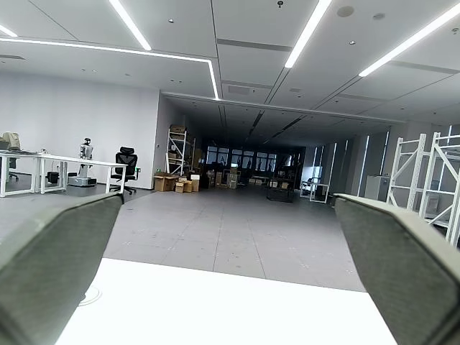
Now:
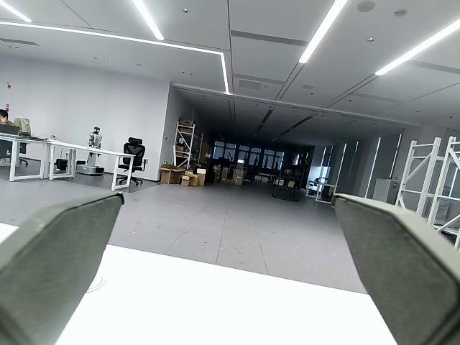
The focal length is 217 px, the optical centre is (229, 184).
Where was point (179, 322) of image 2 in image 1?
[173, 327]
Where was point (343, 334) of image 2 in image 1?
[327, 329]
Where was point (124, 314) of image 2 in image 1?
[121, 323]
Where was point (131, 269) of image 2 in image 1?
[126, 280]
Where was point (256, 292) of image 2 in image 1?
[246, 294]
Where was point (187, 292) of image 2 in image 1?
[181, 299]
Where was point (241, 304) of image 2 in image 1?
[232, 307]
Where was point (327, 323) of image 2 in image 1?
[313, 320]
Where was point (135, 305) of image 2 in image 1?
[131, 314]
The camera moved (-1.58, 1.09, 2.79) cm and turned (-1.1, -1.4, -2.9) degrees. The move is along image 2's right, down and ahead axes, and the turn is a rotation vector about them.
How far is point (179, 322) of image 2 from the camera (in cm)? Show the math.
In image 1: (173, 327)
Lens distortion: small
Corrected for the turn = (173, 327) rotated by (1.1, 1.4, 2.9) degrees = (172, 317)
Shift in x = 172 - 179 = -7 px, too small to triangulate
Depth ≈ 31.1 cm
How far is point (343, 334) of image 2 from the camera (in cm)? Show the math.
In image 1: (327, 329)
Lens distortion: small
Corrected for the turn = (327, 329) rotated by (1.1, 1.4, 2.9) degrees = (325, 329)
Shift in x = 325 - 343 = -18 px
Pixels from centre = 325 - 229 = 96 px
Depth = (focal length · move right - pixels from centre · move ahead) / shift = (217 · (-1.58) - 96 · 2.79) / (-18) = (-342.86 - 267.84) / (-18) = -610.7 / (-18) = 33.9 cm
